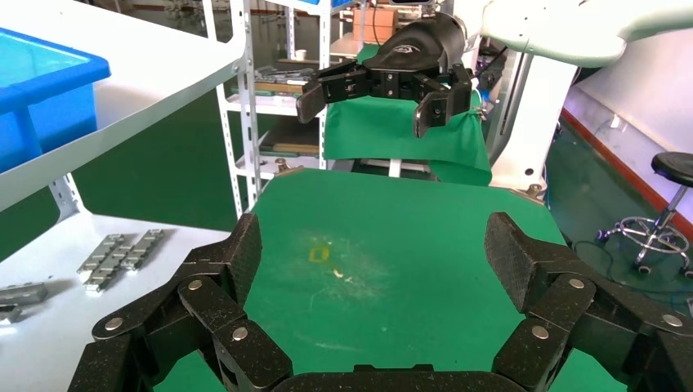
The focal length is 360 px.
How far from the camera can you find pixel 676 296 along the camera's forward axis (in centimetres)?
180.7

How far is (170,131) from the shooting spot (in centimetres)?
288.6

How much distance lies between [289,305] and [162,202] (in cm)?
187.1

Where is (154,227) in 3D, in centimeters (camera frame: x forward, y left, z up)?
(78.9, 43.1, -6.0)

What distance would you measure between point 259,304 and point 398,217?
31.8 centimetres

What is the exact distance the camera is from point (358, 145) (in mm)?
1939

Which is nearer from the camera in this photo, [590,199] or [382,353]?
[382,353]

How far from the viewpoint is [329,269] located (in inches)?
22.17

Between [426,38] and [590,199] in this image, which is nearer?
[426,38]

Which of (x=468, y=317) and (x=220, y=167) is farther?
(x=220, y=167)

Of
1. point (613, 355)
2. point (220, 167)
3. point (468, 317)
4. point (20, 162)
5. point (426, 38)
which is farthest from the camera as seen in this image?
point (220, 167)

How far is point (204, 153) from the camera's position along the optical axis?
8.524ft

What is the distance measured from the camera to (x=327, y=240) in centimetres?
62.5

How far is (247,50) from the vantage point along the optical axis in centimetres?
64.7

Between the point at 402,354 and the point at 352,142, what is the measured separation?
1575 mm

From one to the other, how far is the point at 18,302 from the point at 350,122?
1530 mm

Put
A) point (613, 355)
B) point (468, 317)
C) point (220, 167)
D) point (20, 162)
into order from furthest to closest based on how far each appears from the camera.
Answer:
1. point (220, 167)
2. point (468, 317)
3. point (20, 162)
4. point (613, 355)

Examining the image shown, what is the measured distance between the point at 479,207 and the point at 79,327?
75.3cm

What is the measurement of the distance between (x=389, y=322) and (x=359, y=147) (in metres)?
1.527

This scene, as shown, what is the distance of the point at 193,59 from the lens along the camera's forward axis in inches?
23.49

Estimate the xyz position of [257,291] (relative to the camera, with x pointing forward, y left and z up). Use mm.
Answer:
(519, 132, -133)

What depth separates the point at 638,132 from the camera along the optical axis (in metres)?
2.804

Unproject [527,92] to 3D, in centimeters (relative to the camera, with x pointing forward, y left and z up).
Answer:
(193.2, -98.4, 59.0)
